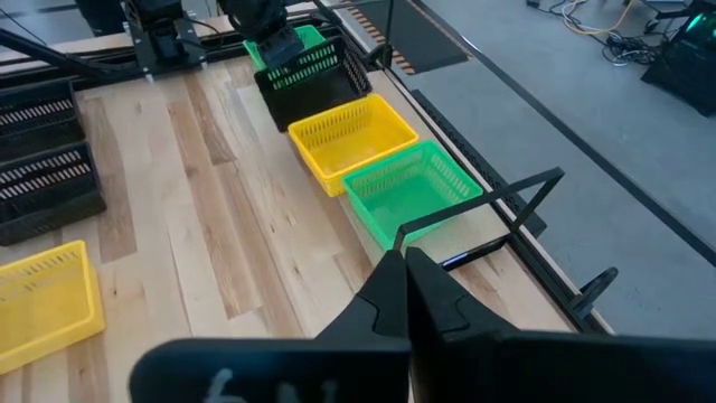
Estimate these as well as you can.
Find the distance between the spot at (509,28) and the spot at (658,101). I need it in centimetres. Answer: 108.9
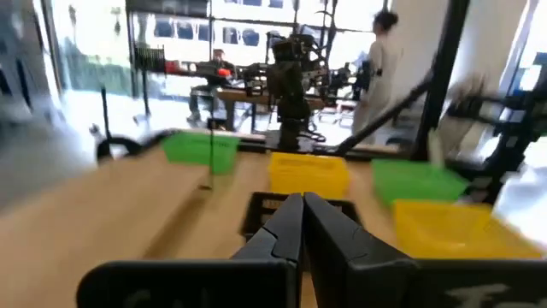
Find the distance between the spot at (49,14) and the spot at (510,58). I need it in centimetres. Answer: 554.2
